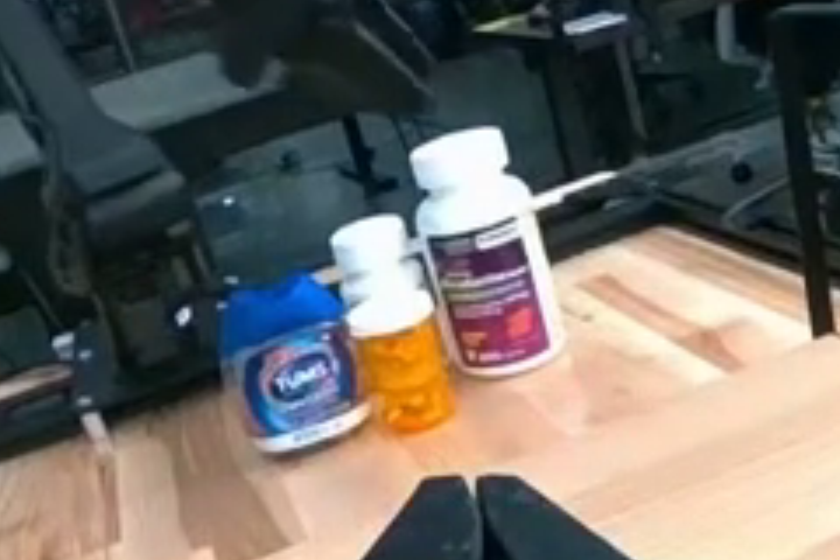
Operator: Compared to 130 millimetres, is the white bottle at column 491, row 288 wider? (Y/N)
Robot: N
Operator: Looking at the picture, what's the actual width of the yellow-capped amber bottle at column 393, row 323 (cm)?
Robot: 4.3 centimetres or so.
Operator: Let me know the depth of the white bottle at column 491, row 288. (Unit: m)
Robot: 0.606 metres or so.
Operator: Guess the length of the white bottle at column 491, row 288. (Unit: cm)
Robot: Somewhere around 13.4 centimetres.
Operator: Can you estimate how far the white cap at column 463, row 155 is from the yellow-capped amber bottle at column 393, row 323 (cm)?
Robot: My estimate is 9.9 centimetres.
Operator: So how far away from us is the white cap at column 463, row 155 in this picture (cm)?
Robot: Looks like 60.0 centimetres.
